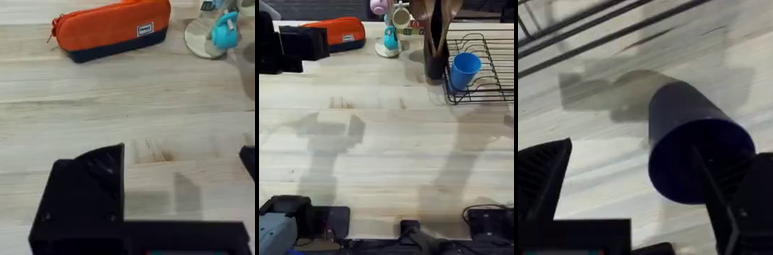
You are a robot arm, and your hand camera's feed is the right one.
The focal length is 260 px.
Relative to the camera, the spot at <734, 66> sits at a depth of 264 mm.
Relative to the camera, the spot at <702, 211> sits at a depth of 355 mm.
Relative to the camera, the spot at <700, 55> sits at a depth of 255 mm.
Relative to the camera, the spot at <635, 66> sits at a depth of 254 mm.
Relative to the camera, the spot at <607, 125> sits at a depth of 282 mm.
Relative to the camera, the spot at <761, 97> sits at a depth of 282 mm.
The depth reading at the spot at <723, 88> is 273 mm.
